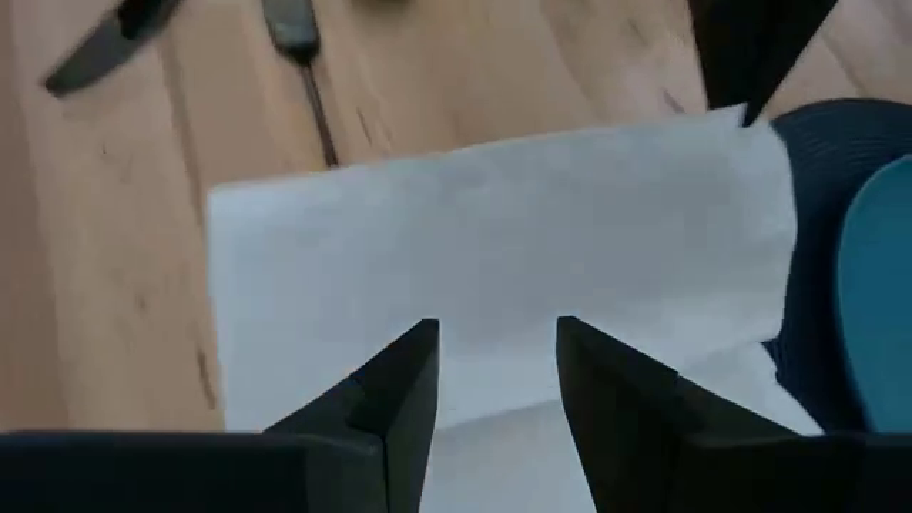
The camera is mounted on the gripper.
Operator: To get the tool pointing straight at the knife @ [134, 22], which way do I go and by how much?
Robot: Left by 6.8 in, up by 3.5 in.
Operator: Need depth of the knife @ [134, 22] from the camera.
Robot: 9.0 in.
